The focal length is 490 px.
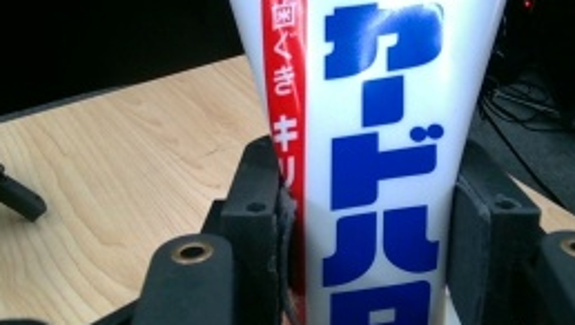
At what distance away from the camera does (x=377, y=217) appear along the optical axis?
0.08 m

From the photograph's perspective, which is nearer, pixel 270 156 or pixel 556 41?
pixel 270 156

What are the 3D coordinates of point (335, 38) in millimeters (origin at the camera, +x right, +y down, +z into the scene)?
(7, -19, 73)

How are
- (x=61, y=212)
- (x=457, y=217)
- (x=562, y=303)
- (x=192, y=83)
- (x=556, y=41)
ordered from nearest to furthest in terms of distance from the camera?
(x=562, y=303) < (x=457, y=217) < (x=61, y=212) < (x=192, y=83) < (x=556, y=41)

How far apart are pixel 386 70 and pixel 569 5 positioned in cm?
205.2

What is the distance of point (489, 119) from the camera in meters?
1.75

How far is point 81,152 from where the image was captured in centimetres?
47.7

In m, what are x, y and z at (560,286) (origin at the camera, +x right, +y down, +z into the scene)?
(0.034, 0.016, 0.060)

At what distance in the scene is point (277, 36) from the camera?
0.242 feet

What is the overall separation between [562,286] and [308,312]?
0.04 m

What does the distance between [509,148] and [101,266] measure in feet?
5.15

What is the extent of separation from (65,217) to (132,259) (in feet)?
0.25

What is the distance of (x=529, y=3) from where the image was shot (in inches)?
75.47

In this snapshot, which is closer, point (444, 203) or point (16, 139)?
point (444, 203)

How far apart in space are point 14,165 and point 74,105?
104mm

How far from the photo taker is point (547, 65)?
74.11 inches

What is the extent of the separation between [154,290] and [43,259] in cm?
36.3

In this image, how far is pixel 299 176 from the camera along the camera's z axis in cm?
8.1

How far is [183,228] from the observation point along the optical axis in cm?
41.0

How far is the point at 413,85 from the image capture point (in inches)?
2.91

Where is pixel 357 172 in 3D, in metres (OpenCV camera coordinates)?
(0.012, 0.002, 0.079)

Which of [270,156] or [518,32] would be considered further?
[518,32]

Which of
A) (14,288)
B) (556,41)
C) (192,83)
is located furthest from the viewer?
(556,41)
